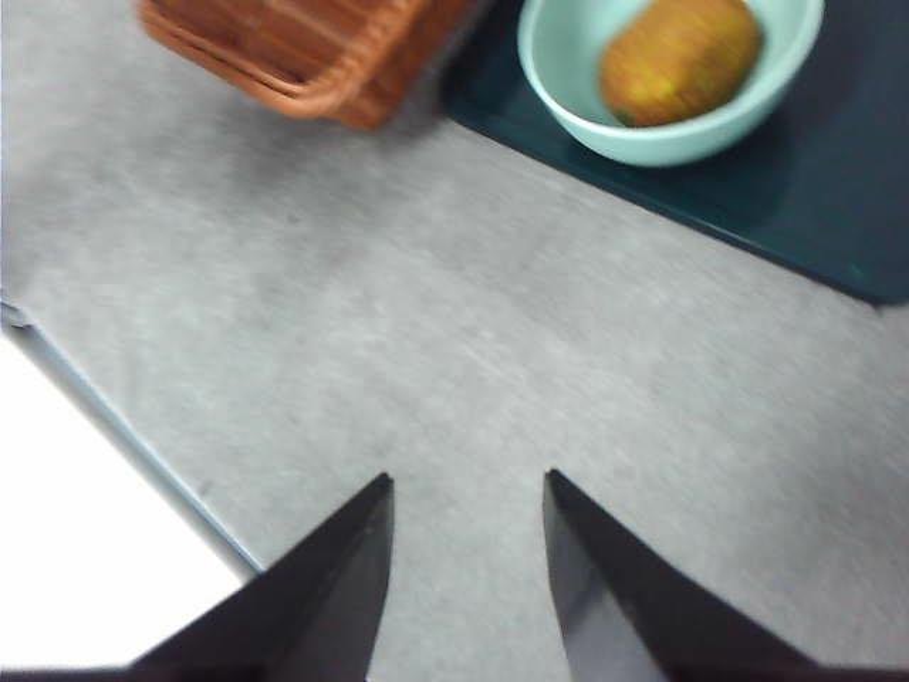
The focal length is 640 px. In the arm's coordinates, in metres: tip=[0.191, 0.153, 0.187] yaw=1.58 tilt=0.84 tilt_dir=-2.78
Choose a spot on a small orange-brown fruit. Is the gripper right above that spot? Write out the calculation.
Small orange-brown fruit: pixel (686, 53)
Spot straight below the gripper: (608, 559)
Gap right in the picture: about 0.058 m
Gap up in the picture: about 0.199 m
Picture right, in the arm's axes = (cos(yaw), sin(yaw)) = (cos(1.58), sin(1.58)) = (-0.009, 1.000)
Picture up, in the arm's axes = (-sin(yaw), cos(yaw)) = (-1.000, -0.009)
Move = gap right * picture right + gap up * picture up = 0.058 * (-0.009, 1.000) + 0.199 * (-1.000, -0.009) = (-0.200, 0.056) m
Goal = tip + move = (0.191, 0.153) + (-0.200, 0.056) = (-0.009, 0.209) m
Distance to move = sqrt((-0.200)^2 + 0.056^2) = 0.208 m
Lined up (within 0.02 m)? 0.208 >= 0.02, so no
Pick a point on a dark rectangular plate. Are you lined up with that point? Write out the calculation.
Dark rectangular plate: pixel (810, 192)
Spot straight below the gripper: (608, 559)
Gap right in the picture: about 0.101 m
Gap up in the picture: about 0.152 m
Picture right, in the arm's axes = (cos(yaw), sin(yaw)) = (cos(1.58), sin(1.58)) = (-0.009, 1.000)
Picture up, in the arm's axes = (-sin(yaw), cos(yaw)) = (-1.000, -0.009)
Move = gap right * picture right + gap up * picture up = 0.101 * (-0.009, 1.000) + 0.152 * (-1.000, -0.009) = (-0.153, 0.100) m
Goal = tip + move = (0.191, 0.153) + (-0.153, 0.100) = (0.038, 0.253) m
Distance to move = sqrt((-0.153)^2 + 0.100^2) = 0.183 m
Lined up (within 0.02 m)? 0.183 >= 0.02, so no
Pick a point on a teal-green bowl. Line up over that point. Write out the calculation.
Teal-green bowl: pixel (563, 34)
Spot straight below the gripper: (608, 559)
Gap right in the picture: about 0.005 m, ignoring height (the point only appears left of the landing spot because of the viewpoint)
Gap up in the picture: about 0.234 m
Picture right, in the arm's axes = (cos(yaw), sin(yaw)) = (cos(1.58), sin(1.58)) = (-0.009, 1.000)
Picture up, in the arm's axes = (-sin(yaw), cos(yaw)) = (-1.000, -0.009)
Move = gap right * picture right + gap up * picture up = 0.005 * (-0.009, 1.000) + 0.234 * (-1.000, -0.009) = (-0.234, 0.003) m
Goal = tip + move = (0.191, 0.153) + (-0.234, 0.003) = (-0.043, 0.156) m
Distance to move = sqrt((-0.234)^2 + 0.003^2) = 0.234 m
Lined up before the move (within 0.02 m)? 0.234 >= 0.02, so no
